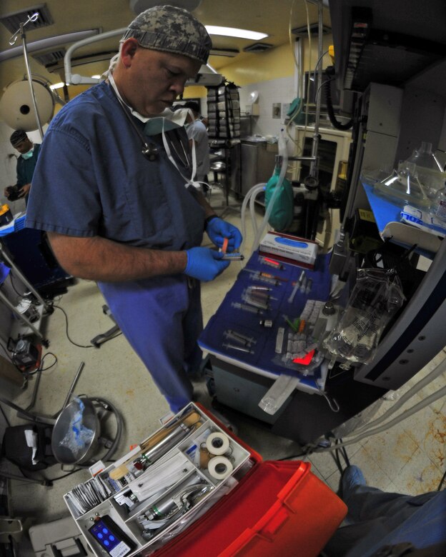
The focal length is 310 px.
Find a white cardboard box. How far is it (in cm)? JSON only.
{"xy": [289, 248], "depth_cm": 128.9}
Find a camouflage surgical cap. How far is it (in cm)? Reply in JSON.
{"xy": [171, 32], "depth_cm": 75.0}
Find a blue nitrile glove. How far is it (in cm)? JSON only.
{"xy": [204, 263], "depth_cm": 97.1}
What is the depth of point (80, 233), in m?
0.796
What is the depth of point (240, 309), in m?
1.063
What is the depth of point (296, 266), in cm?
128.4
